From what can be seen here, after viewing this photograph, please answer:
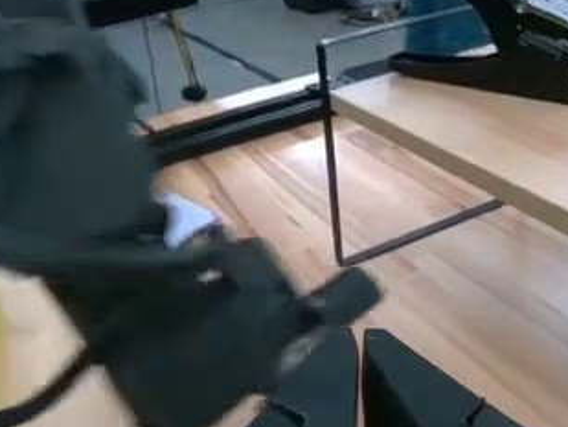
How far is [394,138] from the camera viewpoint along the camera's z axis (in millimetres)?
367

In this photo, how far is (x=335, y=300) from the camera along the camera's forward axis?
250mm

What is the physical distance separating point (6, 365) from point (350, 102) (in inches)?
12.24

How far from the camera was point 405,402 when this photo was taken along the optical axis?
2.96 inches

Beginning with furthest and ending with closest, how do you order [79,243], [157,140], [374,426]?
[157,140] > [79,243] > [374,426]

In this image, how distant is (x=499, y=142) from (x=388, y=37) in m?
0.140

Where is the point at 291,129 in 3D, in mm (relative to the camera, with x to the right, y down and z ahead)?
(10, -106, 775)

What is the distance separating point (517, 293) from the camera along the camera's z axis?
1.407 feet

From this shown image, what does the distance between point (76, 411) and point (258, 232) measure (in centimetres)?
23.1

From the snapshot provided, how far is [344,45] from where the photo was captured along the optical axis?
0.414m

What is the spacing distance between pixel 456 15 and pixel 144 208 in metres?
0.303

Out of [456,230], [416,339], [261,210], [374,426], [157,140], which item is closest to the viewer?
[374,426]

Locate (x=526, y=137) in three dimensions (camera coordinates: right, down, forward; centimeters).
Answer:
(12.9, -4.0, 31.5)

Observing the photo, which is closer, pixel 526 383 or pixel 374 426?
pixel 374 426

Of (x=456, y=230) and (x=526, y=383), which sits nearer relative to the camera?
(x=526, y=383)

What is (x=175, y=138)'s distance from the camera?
0.753 metres

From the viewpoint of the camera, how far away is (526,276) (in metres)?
0.445

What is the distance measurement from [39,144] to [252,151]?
541mm

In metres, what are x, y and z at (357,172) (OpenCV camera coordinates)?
(0.079, -0.043, 0.641)

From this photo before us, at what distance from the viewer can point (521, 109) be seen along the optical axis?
348mm

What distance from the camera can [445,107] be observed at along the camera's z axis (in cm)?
36.8

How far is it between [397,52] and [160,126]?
454mm

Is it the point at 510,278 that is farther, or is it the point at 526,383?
the point at 510,278
